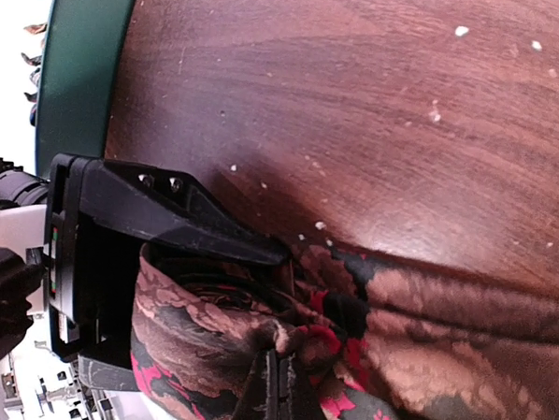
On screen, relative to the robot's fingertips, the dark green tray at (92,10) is higher.
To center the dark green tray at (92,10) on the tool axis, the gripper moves 18 centimetres to the left and 15 centimetres up.
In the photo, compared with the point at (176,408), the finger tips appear higher.
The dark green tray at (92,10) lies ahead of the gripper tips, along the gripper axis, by 22 centimetres.
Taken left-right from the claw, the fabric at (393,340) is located 3 centimetres to the right.
